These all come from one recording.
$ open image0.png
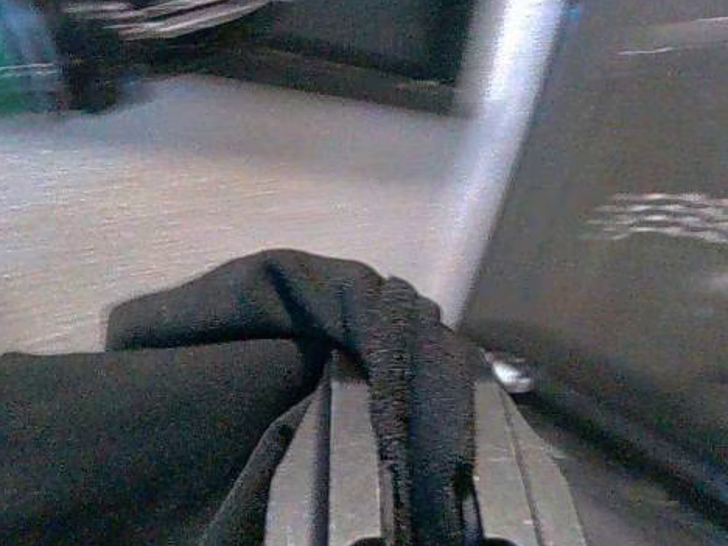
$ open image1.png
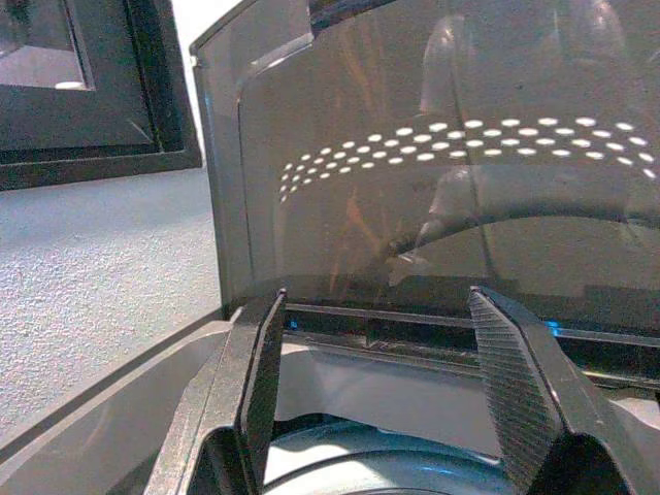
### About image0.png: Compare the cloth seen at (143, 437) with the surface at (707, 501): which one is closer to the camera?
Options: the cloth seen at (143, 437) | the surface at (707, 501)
the cloth seen at (143, 437)

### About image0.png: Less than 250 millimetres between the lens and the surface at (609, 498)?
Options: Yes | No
No

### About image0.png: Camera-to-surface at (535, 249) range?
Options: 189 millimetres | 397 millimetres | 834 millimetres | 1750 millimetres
397 millimetres

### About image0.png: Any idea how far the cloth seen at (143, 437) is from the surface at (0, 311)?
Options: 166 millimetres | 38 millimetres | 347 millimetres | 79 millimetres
347 millimetres

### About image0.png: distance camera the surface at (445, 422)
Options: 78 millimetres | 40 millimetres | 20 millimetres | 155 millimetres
78 millimetres

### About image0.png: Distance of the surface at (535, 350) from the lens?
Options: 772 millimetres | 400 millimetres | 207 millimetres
400 millimetres

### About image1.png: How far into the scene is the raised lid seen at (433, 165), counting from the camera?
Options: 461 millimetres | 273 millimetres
273 millimetres

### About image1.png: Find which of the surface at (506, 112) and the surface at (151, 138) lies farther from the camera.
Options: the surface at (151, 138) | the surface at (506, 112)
the surface at (151, 138)

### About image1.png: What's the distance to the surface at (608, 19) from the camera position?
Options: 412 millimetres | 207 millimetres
207 millimetres

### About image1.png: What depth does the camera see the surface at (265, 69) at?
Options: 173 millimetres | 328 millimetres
328 millimetres

